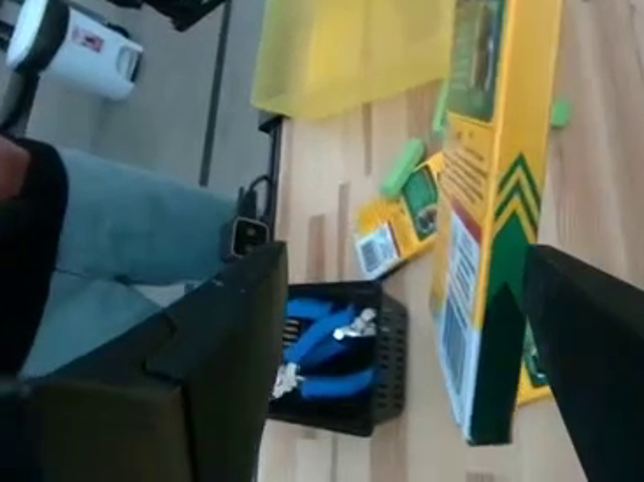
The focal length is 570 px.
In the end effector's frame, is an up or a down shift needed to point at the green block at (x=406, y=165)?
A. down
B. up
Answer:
A
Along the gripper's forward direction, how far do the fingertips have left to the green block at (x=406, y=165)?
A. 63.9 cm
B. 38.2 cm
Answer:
B
